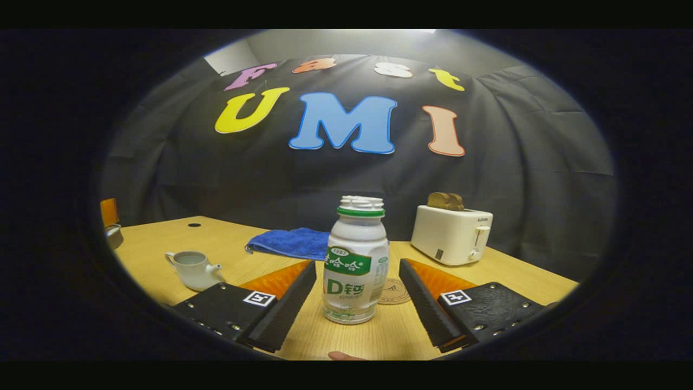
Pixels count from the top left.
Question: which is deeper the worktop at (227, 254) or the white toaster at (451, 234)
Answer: The white toaster.

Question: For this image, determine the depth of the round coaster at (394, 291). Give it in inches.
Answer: 9.4in.

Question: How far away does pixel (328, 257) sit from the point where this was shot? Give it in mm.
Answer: 150mm.

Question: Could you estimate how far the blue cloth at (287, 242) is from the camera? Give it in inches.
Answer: 14.4in.

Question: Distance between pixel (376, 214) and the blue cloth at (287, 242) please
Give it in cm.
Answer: 29.2cm.

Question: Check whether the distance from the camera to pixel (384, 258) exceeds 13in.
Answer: No.

